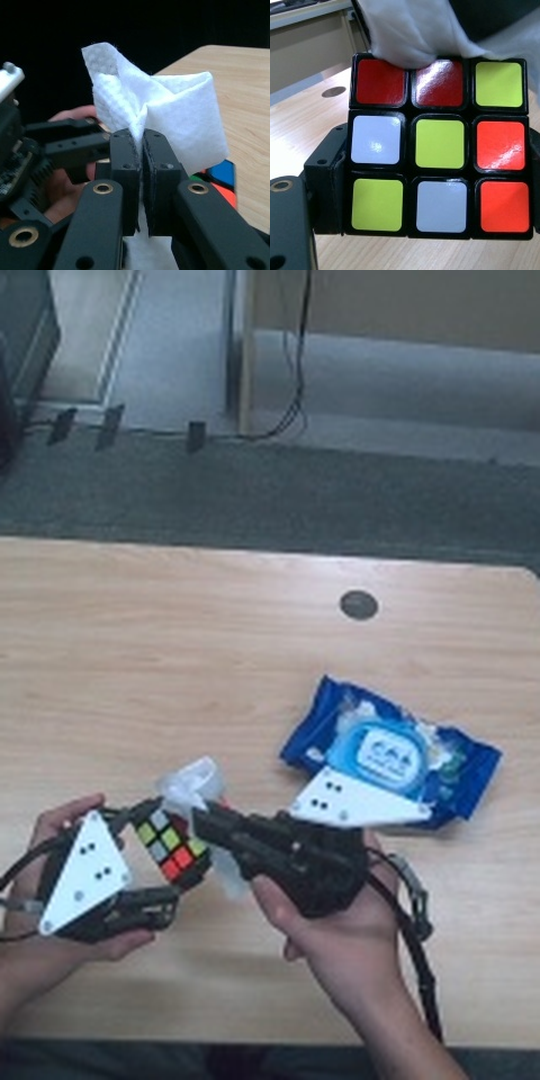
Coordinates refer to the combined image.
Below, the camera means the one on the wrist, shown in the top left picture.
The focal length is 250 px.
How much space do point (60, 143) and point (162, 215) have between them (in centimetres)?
10.8

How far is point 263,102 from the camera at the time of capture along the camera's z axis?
38.4 cm

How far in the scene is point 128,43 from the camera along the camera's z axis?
116.2 centimetres

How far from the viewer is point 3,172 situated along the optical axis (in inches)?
5.53

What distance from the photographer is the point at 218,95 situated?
0.43 meters

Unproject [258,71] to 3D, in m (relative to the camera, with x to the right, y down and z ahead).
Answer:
(0.222, -0.116, 0.461)

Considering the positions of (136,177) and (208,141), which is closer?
(136,177)

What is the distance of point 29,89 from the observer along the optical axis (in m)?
0.93

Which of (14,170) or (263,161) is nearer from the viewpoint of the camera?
(14,170)

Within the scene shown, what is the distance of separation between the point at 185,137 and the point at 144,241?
0.05m

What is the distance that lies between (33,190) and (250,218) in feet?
0.67

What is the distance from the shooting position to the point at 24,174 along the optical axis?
0.15 meters

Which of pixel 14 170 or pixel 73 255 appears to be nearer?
pixel 73 255

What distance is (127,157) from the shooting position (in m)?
0.08

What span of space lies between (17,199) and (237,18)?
1.48m

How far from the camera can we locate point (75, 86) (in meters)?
1.05

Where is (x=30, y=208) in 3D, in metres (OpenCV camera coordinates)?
(-0.060, 0.042, 0.136)
